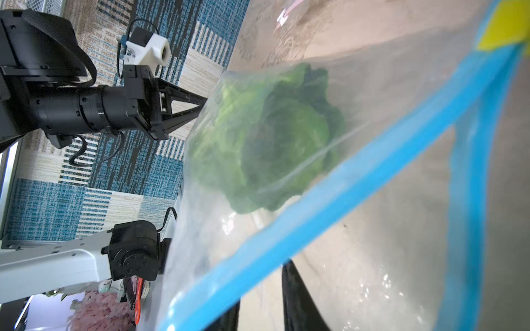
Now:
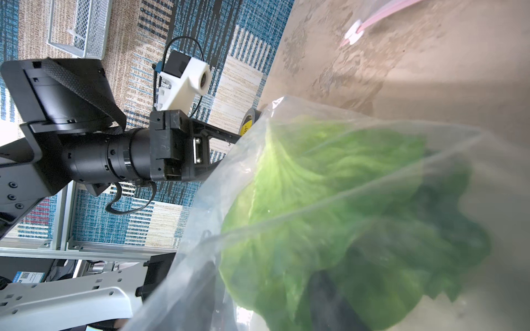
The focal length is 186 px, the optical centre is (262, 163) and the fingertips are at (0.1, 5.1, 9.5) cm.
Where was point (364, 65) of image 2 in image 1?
[294, 45]
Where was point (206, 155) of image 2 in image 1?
[170, 108]
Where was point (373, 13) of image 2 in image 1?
[293, 3]
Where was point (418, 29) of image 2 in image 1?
[321, 19]
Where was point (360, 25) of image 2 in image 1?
[285, 11]
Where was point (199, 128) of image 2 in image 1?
[163, 86]
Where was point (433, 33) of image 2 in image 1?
[328, 20]
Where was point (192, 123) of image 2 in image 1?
[158, 81]
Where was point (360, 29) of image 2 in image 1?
[285, 14]
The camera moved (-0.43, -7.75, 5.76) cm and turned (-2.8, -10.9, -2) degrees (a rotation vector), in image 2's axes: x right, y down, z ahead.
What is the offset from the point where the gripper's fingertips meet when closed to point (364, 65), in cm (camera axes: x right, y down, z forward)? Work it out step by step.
Same point in image 1: (294, 45)
Lens distortion: small, but non-square pixels can throw off triangulation
Estimated depth ≈ 19.7 cm
Right of the camera ≈ 10.9 cm
Down from the camera ≈ -9.7 cm
From the fingertips = (right, down, depth) - fingertips = (10.9, -9.7, 19.7) - (0.1, 5.1, 9.5) = (10.8, -14.8, 10.2) cm
Between the fingers? no
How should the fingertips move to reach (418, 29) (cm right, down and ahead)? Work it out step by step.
Same point in image 1: (321, 19)
Lens distortion: small
With the camera's turn undone = (321, 19) rotated by (2.8, 10.9, 2) degrees = (373, -7)
Shift in x = 373 - 418 = -45 px
Pixels from centre = 373 - 262 = 111 px
Depth = (focal length · move right - pixels from centre · move ahead) / shift = (186 · (-0.43) - 111 · 5.76) / (-45) = (-79.98 - 639.36) / (-45) = -719.34 / (-45) = 16.0 cm
Right of the camera ≈ 13.5 cm
Down from the camera ≈ -10.8 cm
From the fingertips = (right, down, depth) - fingertips = (13.5, -10.8, 16.0) - (0.1, 5.1, 9.5) = (13.4, -15.9, 6.5) cm
Between the fingers? no
